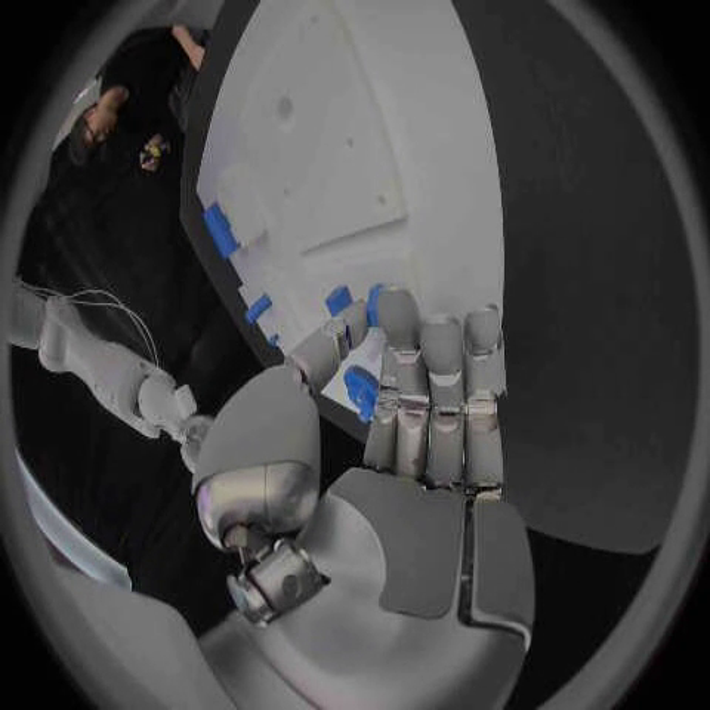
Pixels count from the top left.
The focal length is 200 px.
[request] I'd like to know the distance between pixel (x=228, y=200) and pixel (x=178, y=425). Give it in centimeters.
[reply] 33.9 cm
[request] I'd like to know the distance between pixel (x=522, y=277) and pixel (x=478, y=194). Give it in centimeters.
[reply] 4.5 cm
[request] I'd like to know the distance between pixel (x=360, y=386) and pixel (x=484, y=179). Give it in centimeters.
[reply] 19.7 cm
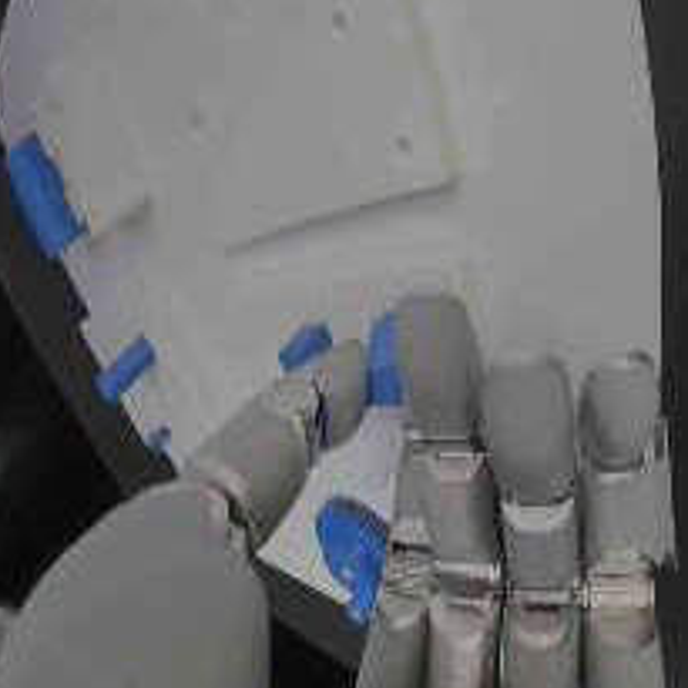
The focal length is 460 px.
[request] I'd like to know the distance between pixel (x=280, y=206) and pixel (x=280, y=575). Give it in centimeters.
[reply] 32.7 cm
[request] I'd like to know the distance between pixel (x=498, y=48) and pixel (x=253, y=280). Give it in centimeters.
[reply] 12.0 cm
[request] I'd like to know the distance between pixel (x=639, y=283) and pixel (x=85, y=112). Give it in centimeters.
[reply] 23.0 cm
